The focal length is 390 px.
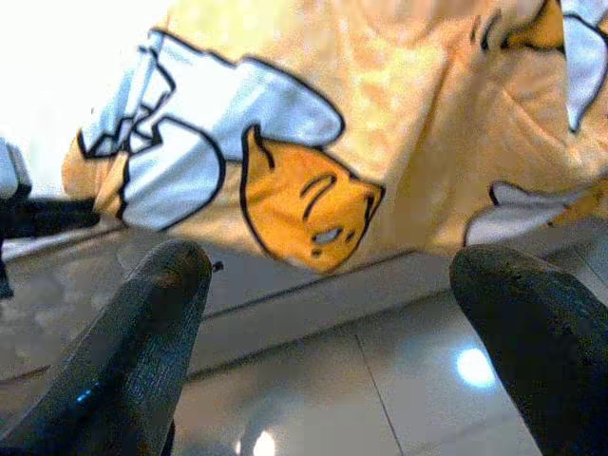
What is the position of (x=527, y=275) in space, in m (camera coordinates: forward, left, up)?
(0.077, -0.045, -0.010)

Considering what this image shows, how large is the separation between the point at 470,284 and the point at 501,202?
15.23 inches

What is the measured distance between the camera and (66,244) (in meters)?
0.374

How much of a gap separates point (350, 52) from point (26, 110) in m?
0.304

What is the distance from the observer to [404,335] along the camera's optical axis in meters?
0.799

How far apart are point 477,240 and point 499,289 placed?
0.433m

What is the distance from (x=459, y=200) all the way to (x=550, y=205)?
94 millimetres

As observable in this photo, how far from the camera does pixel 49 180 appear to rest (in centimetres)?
34.9

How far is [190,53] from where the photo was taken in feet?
1.140

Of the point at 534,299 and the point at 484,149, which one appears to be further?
the point at 484,149

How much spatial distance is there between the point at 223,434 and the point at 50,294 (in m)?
0.488

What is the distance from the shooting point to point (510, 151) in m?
0.377

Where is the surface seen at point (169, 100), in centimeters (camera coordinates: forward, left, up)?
(33.9, 11.6, 11.2)

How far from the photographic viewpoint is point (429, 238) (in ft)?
1.576

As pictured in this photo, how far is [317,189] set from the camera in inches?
13.63

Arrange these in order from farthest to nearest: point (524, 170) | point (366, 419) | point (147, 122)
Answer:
point (366, 419), point (524, 170), point (147, 122)

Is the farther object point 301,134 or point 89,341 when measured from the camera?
point 301,134

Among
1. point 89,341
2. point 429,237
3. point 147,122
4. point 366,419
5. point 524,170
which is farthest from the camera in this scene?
point 366,419

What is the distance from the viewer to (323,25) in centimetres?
34.3

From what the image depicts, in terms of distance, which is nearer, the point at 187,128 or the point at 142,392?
the point at 142,392

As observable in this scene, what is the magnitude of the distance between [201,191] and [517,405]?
0.307 metres

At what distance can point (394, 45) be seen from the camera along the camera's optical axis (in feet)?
1.113

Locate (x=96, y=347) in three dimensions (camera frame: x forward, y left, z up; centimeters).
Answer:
(6.1, 3.3, -1.9)
